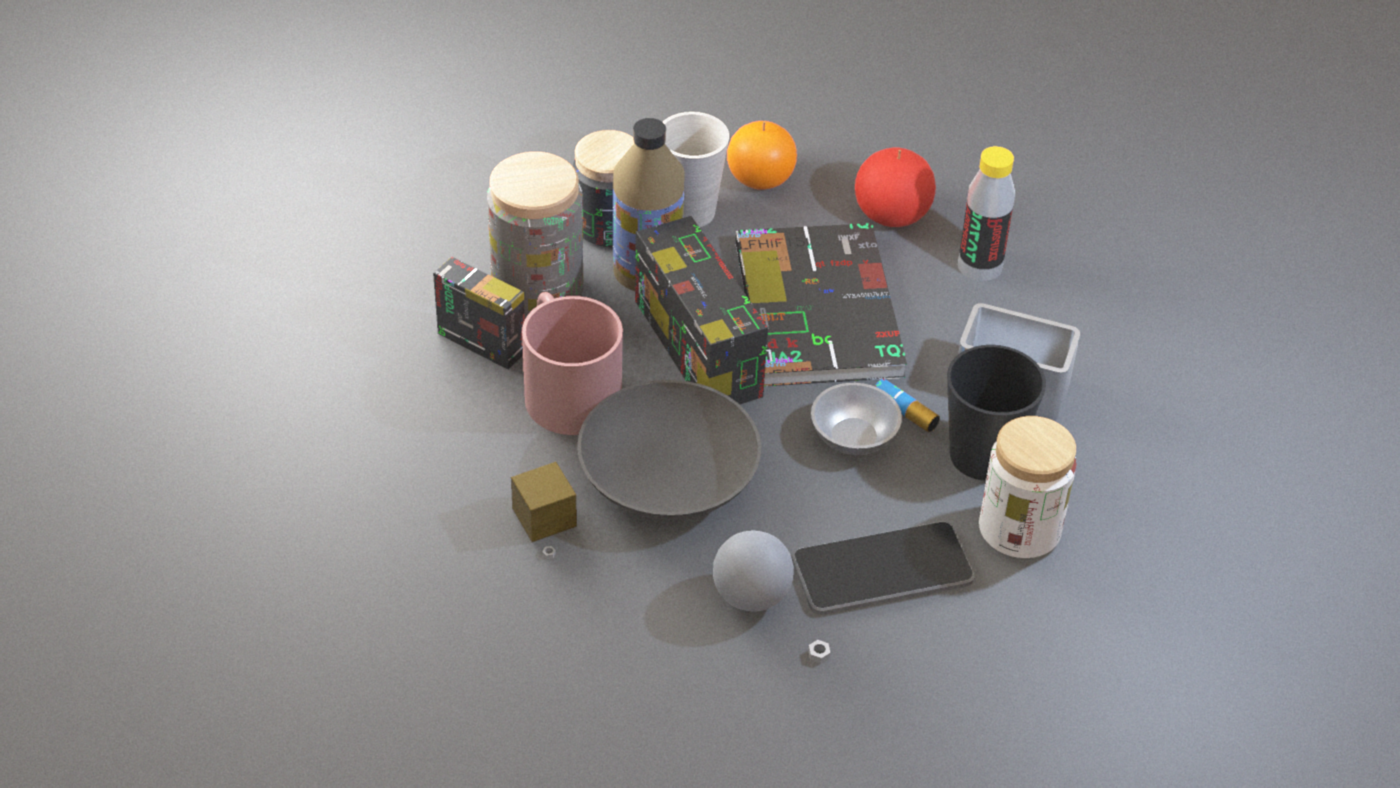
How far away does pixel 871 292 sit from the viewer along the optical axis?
212.5cm

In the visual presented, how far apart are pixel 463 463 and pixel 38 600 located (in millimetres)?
375

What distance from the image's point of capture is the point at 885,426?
6.608 feet

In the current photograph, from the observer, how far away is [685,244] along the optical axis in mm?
2056

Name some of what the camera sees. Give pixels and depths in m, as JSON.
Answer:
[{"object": "cup", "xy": [698, 160], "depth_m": 2.133}]

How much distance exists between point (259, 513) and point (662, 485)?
13.68 inches

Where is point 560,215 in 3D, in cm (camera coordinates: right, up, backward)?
(-12.5, 16.0, -202.7)

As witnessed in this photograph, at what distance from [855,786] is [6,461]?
2.611 ft

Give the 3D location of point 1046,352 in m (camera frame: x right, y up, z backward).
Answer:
(0.317, 0.038, -2.061)

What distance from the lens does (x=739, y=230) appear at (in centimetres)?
218.0

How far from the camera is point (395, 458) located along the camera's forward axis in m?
1.98

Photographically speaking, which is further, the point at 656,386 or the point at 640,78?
the point at 640,78

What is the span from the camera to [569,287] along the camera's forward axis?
6.866 feet

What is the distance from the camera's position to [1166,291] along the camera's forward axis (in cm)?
216.3

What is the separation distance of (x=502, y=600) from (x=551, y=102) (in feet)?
2.17

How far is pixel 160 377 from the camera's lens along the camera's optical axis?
2.04 metres

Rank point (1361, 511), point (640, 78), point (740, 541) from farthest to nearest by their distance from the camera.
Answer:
point (640, 78), point (1361, 511), point (740, 541)
